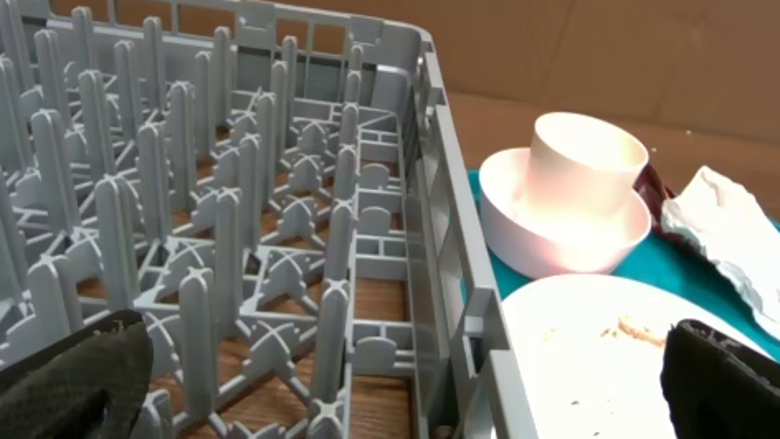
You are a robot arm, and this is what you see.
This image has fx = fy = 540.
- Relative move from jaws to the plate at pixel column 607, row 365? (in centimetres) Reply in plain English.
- 11.1 centimeters right, 16.7 centimeters down and 14.5 centimeters forward to reach the plate at pixel column 607, row 365.
